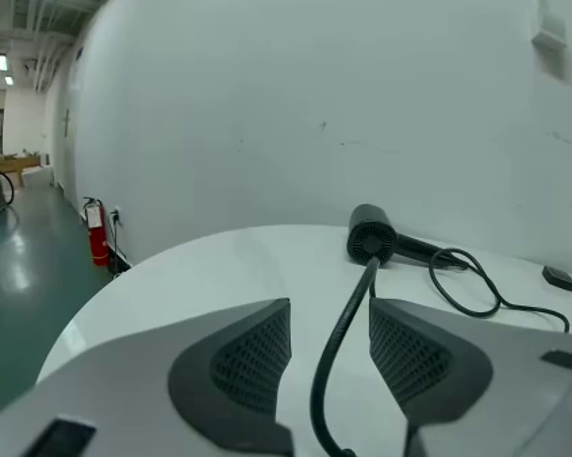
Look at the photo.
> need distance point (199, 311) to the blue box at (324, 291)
Not found.
> Point to the dryer, then give the depth in m.
(376, 237), 0.263 m
> Which of point (281, 137) and point (246, 358) is the camera farther from?
Point (281, 137).
> Estimate, in the real 3D scene, the distance from point (338, 16) to point (365, 152).
Approximately 0.366 m.
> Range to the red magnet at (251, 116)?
Not in view.
